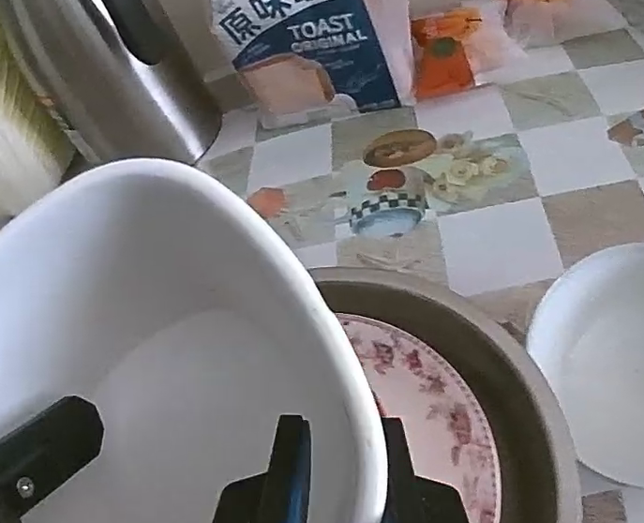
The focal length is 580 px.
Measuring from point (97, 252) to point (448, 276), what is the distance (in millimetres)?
231

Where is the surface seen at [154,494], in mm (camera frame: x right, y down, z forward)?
(-49, 67, 152)

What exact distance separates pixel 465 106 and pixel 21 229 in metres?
0.36

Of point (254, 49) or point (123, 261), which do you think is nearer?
point (123, 261)

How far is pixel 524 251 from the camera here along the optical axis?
319 mm

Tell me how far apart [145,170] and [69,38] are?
336 millimetres

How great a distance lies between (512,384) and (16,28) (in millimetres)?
416

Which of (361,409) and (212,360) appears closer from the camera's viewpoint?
(361,409)

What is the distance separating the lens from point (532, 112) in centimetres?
38.6

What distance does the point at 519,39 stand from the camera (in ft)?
1.38

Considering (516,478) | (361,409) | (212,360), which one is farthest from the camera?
(516,478)

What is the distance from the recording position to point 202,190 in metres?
0.11

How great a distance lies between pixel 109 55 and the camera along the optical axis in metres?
0.40

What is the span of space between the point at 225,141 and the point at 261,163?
59mm

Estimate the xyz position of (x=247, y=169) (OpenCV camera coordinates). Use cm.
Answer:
(-5.9, -7.3, 44.6)

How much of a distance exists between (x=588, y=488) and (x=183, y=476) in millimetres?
186

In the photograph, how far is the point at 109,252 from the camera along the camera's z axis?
0.453 ft

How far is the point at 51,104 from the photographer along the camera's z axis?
0.42 m

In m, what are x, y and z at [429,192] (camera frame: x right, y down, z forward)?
(0.070, -0.045, 0.369)

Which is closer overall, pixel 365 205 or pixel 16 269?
pixel 16 269

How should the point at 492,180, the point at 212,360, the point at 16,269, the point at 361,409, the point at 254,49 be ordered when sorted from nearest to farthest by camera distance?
the point at 361,409, the point at 16,269, the point at 212,360, the point at 492,180, the point at 254,49

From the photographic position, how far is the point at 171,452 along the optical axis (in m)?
0.16

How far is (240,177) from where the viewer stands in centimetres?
44.4
